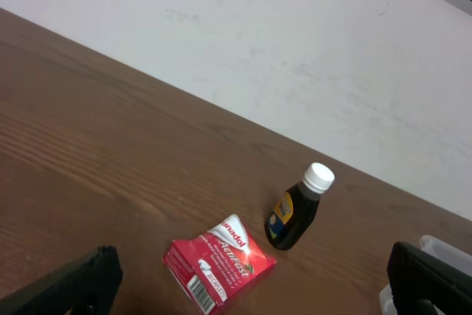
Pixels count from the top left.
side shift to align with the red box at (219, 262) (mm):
25 to the left
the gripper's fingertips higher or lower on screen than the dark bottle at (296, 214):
lower
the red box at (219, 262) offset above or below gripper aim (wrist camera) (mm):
123 down
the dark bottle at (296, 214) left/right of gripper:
right
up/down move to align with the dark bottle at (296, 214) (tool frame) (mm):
126 down
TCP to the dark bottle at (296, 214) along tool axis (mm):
189
